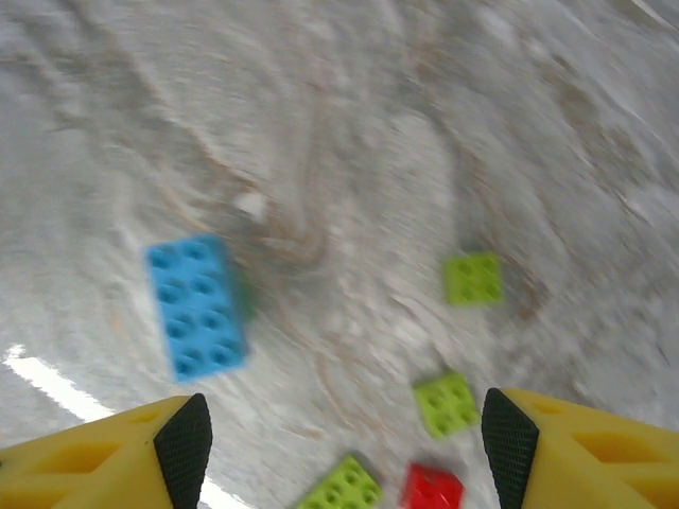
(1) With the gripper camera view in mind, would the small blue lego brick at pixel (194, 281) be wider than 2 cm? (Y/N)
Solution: Y.
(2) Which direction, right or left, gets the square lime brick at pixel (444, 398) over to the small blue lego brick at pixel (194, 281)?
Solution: left
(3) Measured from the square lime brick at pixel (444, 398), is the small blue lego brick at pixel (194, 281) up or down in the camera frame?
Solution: up
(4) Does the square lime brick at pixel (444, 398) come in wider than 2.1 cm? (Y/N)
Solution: Y.
